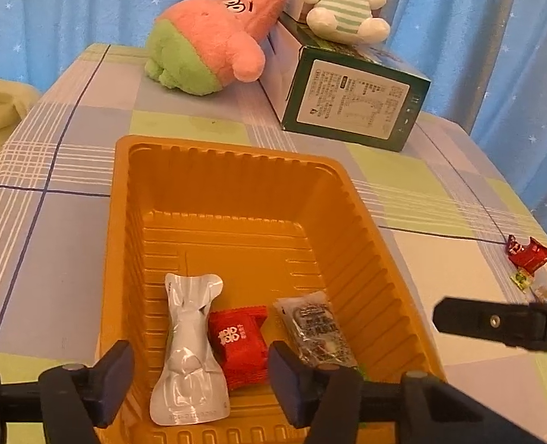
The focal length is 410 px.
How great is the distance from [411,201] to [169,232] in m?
0.32

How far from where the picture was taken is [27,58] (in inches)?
36.36

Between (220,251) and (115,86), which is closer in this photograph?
(220,251)

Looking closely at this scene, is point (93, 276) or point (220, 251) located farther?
point (220, 251)

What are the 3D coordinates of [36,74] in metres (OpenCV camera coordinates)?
(-0.647, -0.435, 0.952)

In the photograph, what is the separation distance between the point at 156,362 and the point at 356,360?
15.4cm

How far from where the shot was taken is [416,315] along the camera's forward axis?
10.83 inches

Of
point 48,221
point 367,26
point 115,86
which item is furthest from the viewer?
point 115,86

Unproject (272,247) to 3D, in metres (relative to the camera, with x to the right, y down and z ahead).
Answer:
(-0.001, 0.023, 0.375)

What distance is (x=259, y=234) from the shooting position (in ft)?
1.26

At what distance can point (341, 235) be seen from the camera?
35.9 centimetres

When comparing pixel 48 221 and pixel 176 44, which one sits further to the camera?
pixel 176 44

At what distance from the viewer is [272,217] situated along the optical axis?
15.76 inches

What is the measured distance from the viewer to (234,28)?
0.52 m

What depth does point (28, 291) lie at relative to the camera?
0.857 feet

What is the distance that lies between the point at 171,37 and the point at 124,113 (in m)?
0.13

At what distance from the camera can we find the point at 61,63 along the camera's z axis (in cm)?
91.7

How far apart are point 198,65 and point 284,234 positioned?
279 mm

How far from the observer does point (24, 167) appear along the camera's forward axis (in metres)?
0.35

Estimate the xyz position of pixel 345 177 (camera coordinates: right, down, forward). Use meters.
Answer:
(0.070, -0.042, 0.385)

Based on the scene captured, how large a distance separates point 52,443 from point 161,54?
559 mm

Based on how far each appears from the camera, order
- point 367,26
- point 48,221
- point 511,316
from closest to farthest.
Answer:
1. point 511,316
2. point 48,221
3. point 367,26

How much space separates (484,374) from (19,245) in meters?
0.44
